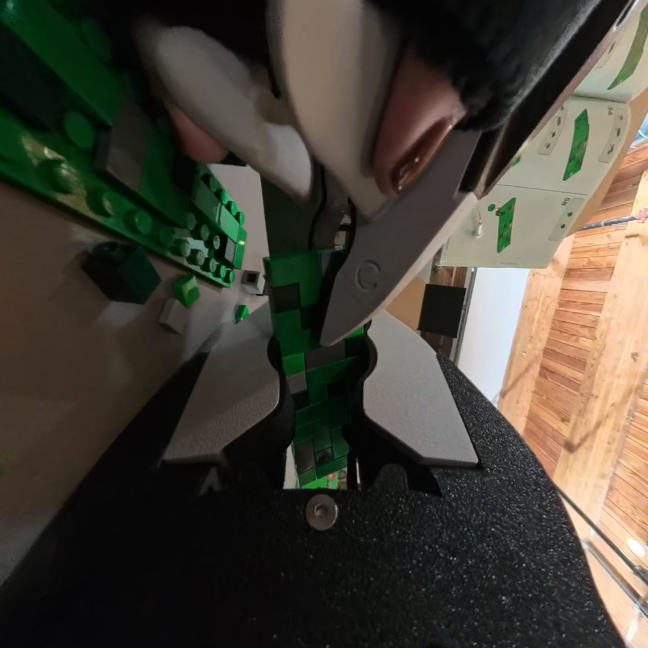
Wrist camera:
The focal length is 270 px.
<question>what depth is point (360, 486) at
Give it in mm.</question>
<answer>106 millimetres.</answer>
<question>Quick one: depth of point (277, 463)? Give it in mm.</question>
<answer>83 millimetres.</answer>
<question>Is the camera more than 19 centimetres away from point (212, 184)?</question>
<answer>No.</answer>
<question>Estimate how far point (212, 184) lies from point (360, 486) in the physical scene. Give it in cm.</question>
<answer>12.0 centimetres.</answer>
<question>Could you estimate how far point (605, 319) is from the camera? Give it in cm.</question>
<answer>243.9 centimetres.</answer>
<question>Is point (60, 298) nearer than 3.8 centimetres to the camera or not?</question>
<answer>No.</answer>
